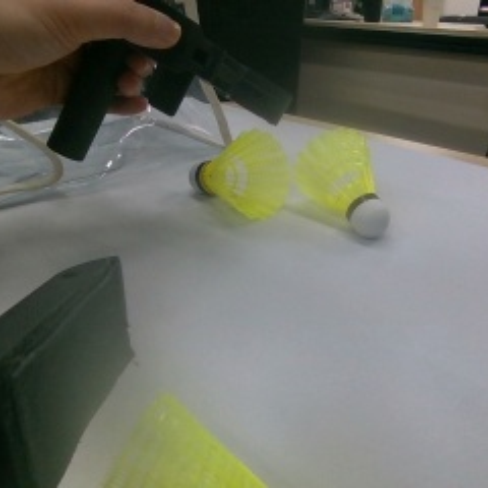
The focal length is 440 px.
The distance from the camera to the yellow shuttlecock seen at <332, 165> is 31.8 centimeters.
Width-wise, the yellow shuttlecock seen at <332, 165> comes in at 4.8 centimeters.
